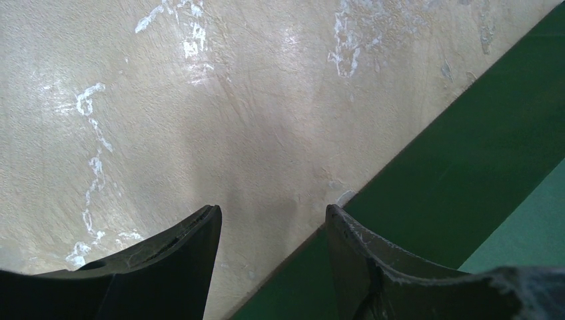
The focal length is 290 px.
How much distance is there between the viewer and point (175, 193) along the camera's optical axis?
16.6 centimetres

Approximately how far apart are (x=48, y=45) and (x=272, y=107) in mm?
113

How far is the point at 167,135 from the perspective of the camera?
6.21 inches

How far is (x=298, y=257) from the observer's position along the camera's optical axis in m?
0.193

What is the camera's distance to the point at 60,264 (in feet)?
0.520

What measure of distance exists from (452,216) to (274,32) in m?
0.139

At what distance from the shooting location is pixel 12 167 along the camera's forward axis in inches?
5.64

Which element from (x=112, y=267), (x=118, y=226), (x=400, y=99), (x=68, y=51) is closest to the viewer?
(x=112, y=267)

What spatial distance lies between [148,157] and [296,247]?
0.108 meters

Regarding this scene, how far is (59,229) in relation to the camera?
154 millimetres

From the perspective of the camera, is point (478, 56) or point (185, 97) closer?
point (185, 97)

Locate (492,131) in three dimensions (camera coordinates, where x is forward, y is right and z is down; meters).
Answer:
(0.170, 0.123, -0.019)

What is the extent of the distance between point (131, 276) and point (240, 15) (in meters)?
0.139

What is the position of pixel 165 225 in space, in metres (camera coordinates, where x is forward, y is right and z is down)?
(0.168, -0.071, 0.037)

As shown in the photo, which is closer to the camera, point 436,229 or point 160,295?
point 160,295

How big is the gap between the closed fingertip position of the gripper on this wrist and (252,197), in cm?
3.2

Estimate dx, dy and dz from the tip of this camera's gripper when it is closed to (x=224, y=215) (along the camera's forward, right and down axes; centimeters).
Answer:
(2.7, -3.1, 0.8)

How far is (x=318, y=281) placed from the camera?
0.574ft

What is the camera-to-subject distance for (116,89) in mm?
147

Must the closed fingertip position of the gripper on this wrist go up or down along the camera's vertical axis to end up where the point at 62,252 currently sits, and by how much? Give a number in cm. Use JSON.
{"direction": "down", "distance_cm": 2.6}

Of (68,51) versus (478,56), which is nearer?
(68,51)

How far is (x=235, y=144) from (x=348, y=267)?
98mm

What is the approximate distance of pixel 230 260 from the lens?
0.183m

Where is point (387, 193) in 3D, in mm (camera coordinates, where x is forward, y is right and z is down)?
(183, 64, 19)

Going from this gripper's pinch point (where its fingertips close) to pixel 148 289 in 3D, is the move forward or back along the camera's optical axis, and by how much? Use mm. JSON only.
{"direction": "back", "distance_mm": 78}

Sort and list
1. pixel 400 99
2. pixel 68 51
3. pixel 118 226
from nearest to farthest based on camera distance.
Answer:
pixel 68 51 → pixel 118 226 → pixel 400 99

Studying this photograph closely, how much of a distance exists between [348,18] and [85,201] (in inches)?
7.12
